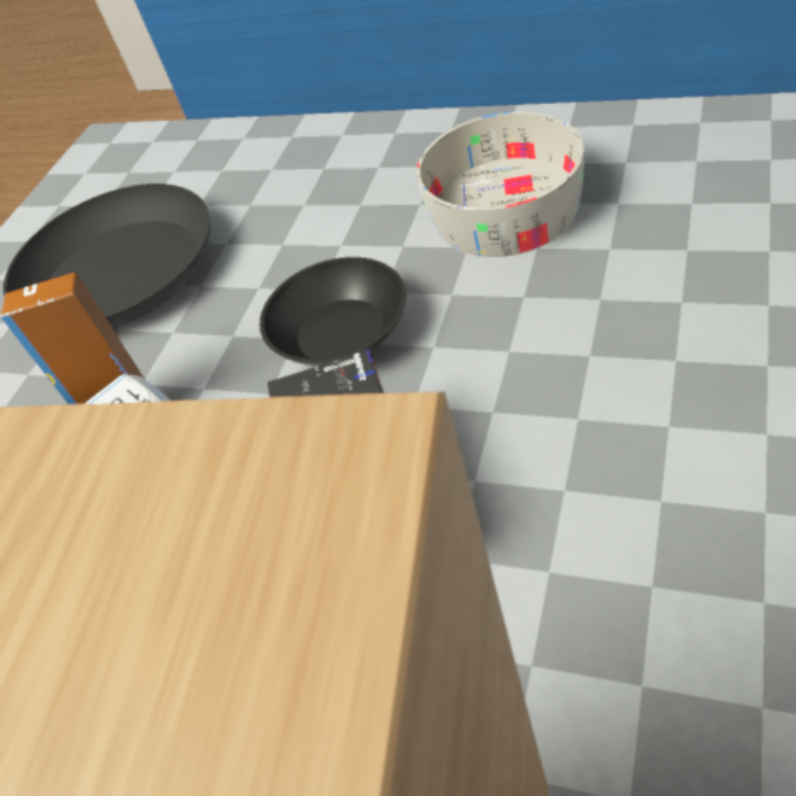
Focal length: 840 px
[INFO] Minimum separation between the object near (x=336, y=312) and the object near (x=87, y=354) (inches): 2.9
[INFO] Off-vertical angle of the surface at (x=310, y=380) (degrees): 90
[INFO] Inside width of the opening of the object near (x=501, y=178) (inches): 3.9
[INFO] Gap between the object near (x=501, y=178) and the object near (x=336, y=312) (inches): 1.8
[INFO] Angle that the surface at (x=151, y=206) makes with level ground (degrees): 48
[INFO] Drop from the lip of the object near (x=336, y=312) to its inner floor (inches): 0.7
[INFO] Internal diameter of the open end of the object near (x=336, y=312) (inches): 3.2
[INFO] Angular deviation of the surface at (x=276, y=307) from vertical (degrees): 34
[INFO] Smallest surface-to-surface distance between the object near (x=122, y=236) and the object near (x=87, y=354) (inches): 2.3
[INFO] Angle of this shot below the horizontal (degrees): 47
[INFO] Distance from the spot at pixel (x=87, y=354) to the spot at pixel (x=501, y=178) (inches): 11.3
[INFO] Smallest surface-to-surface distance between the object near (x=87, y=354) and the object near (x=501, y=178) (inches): 7.8
